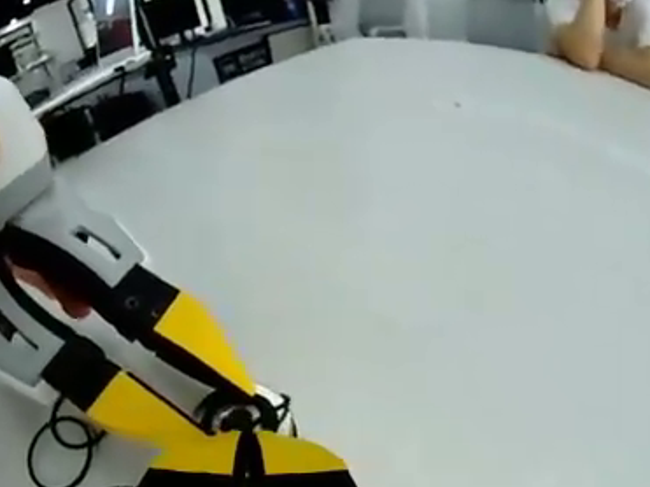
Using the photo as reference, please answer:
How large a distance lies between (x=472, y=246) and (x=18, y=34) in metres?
5.71

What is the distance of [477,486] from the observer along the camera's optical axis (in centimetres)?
11.4

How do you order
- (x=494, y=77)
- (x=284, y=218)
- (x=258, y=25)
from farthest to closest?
(x=258, y=25) > (x=494, y=77) > (x=284, y=218)

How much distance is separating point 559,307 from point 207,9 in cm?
435.6

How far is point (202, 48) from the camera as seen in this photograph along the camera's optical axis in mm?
1800

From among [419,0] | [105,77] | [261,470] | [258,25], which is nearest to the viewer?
[261,470]

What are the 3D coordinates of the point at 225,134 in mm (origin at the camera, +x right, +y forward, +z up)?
(-122, 439, 139)

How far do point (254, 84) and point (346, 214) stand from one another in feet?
1.63

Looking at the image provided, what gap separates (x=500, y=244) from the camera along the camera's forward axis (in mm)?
224

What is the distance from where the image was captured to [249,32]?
1.98 m

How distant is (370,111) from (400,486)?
0.41m

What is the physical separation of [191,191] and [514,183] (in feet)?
0.94

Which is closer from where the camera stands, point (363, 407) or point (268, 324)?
point (363, 407)

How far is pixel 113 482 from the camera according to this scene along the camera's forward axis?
11.8 centimetres

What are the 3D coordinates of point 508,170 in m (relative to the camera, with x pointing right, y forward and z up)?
(0.166, 0.297, 0.063)

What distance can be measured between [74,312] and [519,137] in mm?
419

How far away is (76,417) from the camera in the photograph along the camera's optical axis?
0.14 m

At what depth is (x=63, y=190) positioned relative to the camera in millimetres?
132

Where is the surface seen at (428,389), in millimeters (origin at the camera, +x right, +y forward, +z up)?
(48, 152, -64)

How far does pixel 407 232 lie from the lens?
243 mm

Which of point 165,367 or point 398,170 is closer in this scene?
point 165,367

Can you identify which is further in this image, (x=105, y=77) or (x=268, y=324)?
(x=105, y=77)

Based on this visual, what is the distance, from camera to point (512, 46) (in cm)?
188.1
